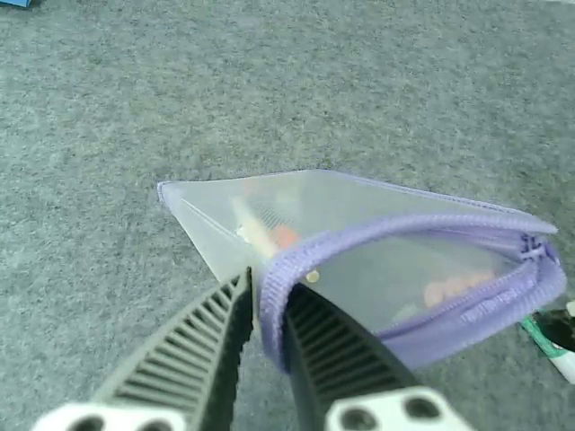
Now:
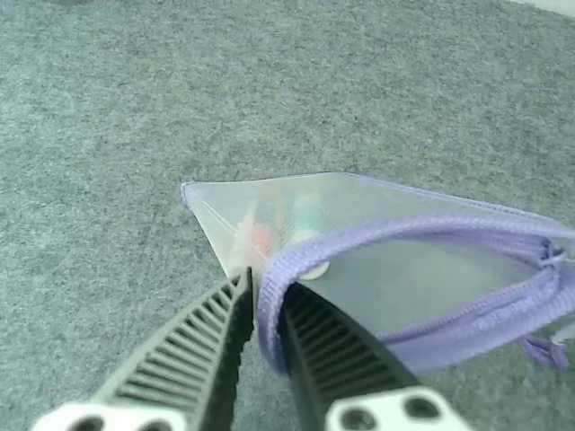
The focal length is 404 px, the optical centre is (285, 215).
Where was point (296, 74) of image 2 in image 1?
[262, 72]
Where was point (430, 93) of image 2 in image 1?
[397, 83]
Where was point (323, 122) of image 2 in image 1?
[293, 119]
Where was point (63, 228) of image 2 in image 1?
[35, 245]
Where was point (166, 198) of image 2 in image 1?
[140, 207]
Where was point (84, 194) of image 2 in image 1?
[54, 209]
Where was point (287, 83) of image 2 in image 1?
[254, 82]
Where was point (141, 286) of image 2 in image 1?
[120, 298]
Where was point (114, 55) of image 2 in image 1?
[76, 65]
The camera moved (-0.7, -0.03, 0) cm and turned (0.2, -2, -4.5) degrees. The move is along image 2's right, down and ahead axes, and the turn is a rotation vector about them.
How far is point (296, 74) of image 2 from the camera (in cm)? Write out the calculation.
In image 1: (262, 72)
Lens distortion: small
Without the rotation = (262, 72) rotated by (-0.2, 2, 4.5) degrees = (287, 73)
Parallax in x = 287 − 296 = -9 px, too small to triangulate
Depth ≈ 37.0 cm
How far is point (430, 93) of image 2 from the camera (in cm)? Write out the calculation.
In image 1: (397, 83)
Lens distortion: small
Without the rotation = (397, 83) rotated by (-0.2, 2, 4.5) degrees = (422, 93)
Parallax in x = 422 − 430 = -8 px, too small to triangulate
Depth ≈ 38.3 cm
